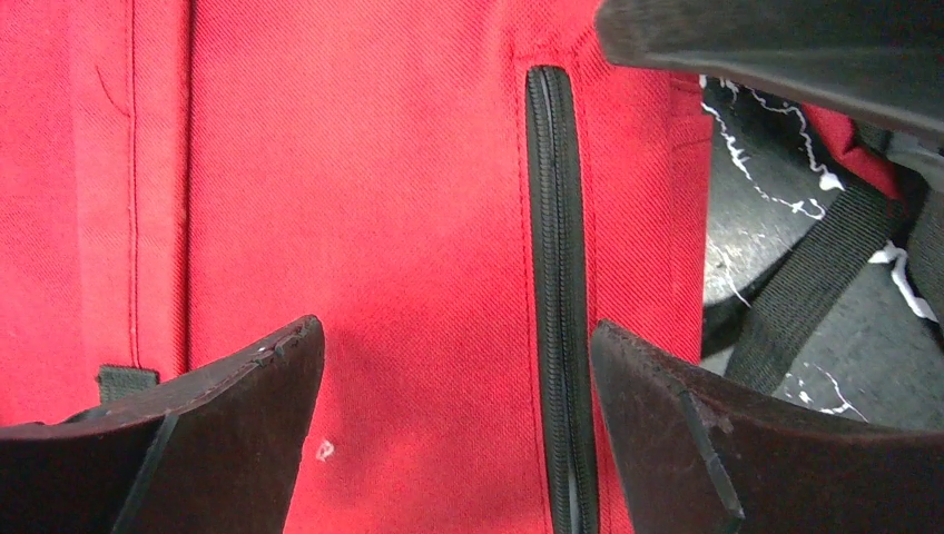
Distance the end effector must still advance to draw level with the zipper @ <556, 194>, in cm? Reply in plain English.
The approach depth from the fingertips to the zipper @ <556, 194> is about 2.4 cm.
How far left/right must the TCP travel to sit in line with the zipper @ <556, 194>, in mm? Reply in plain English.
I need to move sideways to line up with the zipper @ <556, 194>, and the move is 29 mm to the right.
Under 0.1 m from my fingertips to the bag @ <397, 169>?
yes
